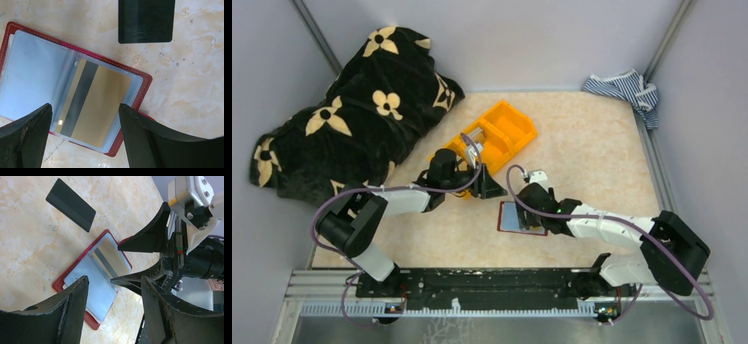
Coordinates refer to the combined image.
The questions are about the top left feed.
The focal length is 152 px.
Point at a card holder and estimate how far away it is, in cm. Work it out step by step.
Position in the image: (29, 70)
Edges: (50, 129), (81, 48)
Apparent size = √((81 − 50)² + (129 − 48)²) = 87 px
Physical size ≈ 9.5 cm
Depth = focal length × physical size ÷ apparent size = 152 × 9.5 ÷ 87 = 16.6 cm
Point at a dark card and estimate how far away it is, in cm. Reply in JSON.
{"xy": [146, 21], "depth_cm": 14.8}
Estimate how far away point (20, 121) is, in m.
0.096
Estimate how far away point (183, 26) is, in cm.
14.8
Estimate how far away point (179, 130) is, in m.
0.173
